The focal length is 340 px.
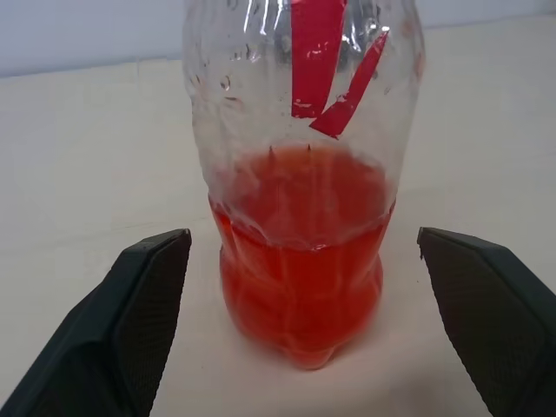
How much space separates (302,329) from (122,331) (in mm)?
76

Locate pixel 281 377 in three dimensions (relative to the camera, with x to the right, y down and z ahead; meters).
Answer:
(0.001, 0.071, 0.143)

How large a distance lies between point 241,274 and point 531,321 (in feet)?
0.26

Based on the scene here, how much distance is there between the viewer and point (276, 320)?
12.1 cm

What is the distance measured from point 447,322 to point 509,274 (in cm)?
2.4

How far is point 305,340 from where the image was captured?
0.13 metres

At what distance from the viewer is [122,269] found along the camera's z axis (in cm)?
7.0

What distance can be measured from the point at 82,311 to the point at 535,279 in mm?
87

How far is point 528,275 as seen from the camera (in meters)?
0.07

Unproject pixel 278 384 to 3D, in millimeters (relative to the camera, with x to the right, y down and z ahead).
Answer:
(0, 73, 141)

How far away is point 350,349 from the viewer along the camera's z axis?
0.15m

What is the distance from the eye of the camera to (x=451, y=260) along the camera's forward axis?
0.09 metres

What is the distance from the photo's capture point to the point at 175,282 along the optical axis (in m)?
0.09

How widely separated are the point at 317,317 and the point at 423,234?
0.05 meters

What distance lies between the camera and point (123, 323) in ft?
0.20

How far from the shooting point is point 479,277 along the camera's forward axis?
0.07 metres

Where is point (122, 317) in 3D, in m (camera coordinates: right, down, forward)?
(-0.028, 0.020, 0.062)
